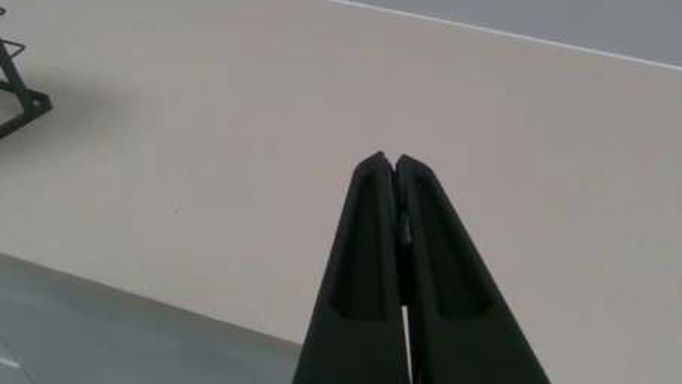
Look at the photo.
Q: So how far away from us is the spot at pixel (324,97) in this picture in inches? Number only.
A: 20.0
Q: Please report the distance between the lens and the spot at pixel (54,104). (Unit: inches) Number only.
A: 18.1
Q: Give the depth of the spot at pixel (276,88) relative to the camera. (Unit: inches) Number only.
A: 20.3
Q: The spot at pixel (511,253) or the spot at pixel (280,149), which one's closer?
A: spot at pixel (511,253)
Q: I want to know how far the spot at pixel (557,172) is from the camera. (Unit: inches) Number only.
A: 17.0
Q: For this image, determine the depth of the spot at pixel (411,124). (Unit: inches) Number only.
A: 18.9
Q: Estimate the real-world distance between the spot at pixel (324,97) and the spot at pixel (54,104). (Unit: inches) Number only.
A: 10.0
